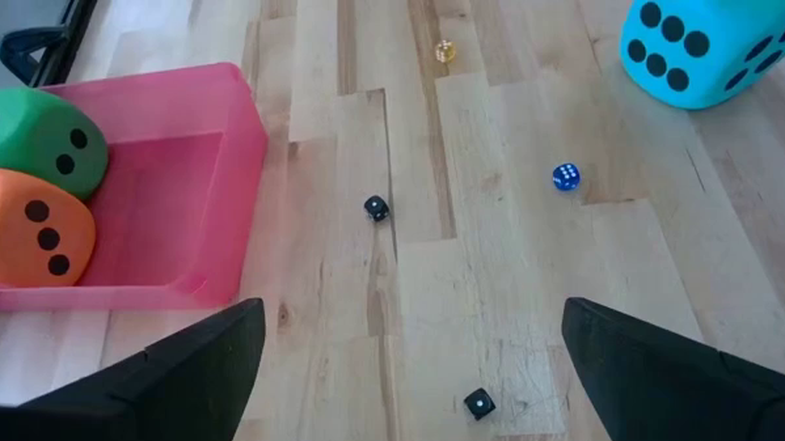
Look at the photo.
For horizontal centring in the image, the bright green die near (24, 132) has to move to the right.
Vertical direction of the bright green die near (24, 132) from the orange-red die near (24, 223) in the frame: up
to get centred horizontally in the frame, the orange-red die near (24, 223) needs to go right.
